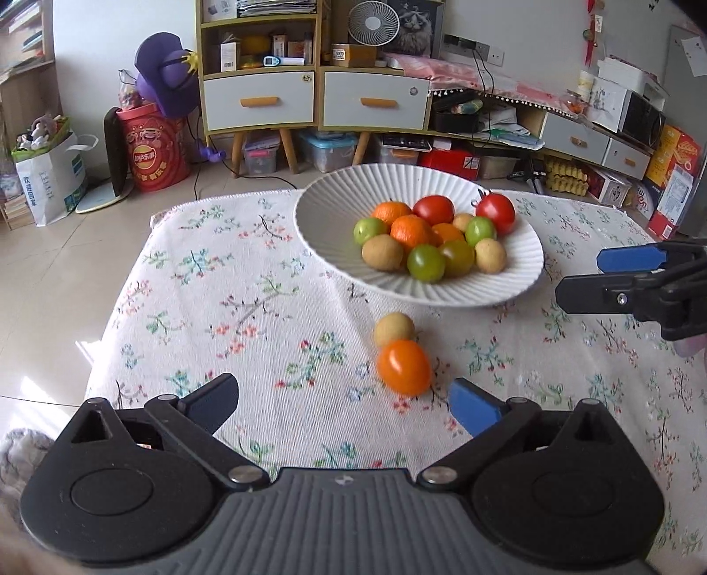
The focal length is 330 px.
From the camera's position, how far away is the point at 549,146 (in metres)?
1.088

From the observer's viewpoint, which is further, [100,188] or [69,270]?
[100,188]

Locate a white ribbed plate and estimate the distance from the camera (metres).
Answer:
(335, 207), 0.282 metres

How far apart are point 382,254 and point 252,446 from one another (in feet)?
0.485

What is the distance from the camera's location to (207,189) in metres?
1.049

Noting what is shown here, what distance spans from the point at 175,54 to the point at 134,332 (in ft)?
3.599

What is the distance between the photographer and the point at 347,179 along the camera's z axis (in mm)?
307

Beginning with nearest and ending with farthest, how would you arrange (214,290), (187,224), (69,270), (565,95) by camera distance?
(214,290)
(187,224)
(69,270)
(565,95)

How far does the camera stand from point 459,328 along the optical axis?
229 mm

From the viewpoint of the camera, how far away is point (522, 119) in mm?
1090

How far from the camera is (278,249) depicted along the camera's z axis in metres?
0.284

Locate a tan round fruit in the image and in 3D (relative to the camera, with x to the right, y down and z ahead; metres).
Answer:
(393, 330), at (0.031, 0.017, 0.203)

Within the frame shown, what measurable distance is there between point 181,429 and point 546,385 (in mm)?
222

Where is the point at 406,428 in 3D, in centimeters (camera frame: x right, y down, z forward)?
(3.6, 7.1, 17.6)

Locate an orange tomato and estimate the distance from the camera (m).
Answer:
[404,367], 0.179 m

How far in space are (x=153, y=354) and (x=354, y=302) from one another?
0.150 meters

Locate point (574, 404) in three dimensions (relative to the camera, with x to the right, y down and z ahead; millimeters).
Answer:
(163, 71, 182)

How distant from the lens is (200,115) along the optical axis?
3.266 feet

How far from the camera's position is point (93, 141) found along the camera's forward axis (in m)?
0.925

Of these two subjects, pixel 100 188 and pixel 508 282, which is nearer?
pixel 508 282

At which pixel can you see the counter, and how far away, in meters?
(211, 282), 0.252 meters
